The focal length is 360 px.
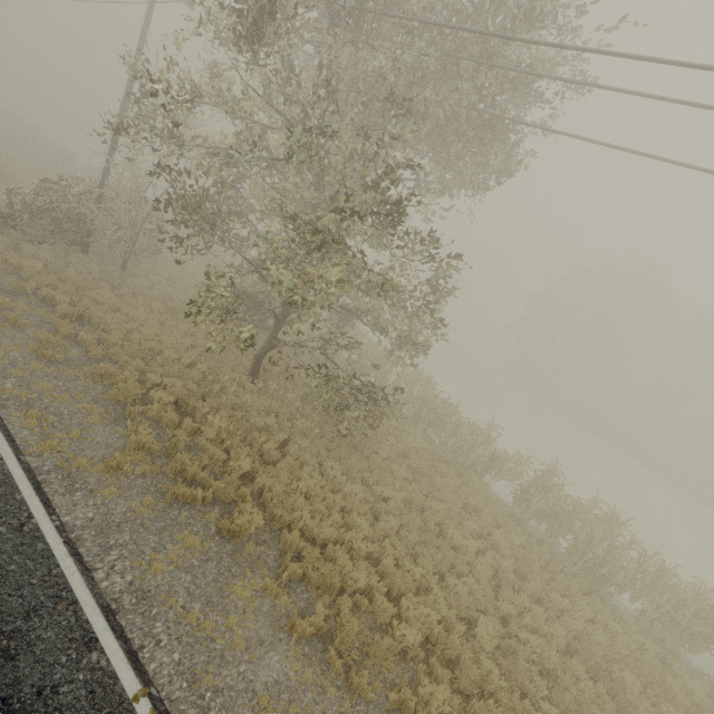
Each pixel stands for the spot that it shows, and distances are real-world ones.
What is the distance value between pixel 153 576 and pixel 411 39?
12803 millimetres

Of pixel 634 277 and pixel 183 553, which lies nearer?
pixel 183 553

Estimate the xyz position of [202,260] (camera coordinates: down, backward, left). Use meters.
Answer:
(-6.91, -25.58, 11.07)

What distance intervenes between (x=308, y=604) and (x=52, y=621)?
401 centimetres

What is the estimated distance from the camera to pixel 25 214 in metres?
15.0

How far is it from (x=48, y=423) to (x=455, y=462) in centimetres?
1306

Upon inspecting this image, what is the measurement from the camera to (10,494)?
620 cm

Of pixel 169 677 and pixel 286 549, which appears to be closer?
pixel 169 677

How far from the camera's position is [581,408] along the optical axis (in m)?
33.9

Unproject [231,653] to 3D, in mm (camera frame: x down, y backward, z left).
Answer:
(4745, -5719, 2010)

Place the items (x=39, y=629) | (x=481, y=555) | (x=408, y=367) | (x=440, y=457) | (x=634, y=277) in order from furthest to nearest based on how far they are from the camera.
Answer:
(x=634, y=277) > (x=408, y=367) > (x=440, y=457) > (x=481, y=555) > (x=39, y=629)

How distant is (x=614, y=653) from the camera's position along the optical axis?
8.80 m

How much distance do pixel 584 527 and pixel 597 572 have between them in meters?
1.29

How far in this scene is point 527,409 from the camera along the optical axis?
3023 cm

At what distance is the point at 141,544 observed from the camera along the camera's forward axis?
6.59 m

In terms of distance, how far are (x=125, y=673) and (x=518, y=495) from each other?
13.1 m

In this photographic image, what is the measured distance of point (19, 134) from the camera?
113 feet

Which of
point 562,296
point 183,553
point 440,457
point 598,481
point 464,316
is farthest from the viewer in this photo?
point 464,316

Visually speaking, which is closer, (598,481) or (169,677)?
(169,677)

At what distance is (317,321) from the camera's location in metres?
16.5

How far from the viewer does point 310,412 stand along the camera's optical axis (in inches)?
517

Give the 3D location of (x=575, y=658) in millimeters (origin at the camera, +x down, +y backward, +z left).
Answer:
(7278, -8609, -5260)

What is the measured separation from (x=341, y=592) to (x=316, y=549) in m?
1.01
